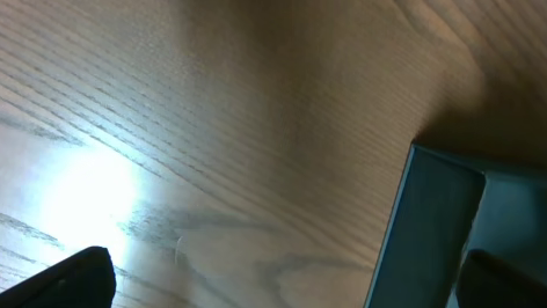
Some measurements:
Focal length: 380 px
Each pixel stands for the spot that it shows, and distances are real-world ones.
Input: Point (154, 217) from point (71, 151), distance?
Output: around 6.9cm
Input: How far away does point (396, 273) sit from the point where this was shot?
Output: around 29.4cm
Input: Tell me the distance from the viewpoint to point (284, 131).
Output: around 27.0cm
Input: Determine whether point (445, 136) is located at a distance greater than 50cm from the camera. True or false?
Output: false
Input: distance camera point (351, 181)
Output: around 29.3cm
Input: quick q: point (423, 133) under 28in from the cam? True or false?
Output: true
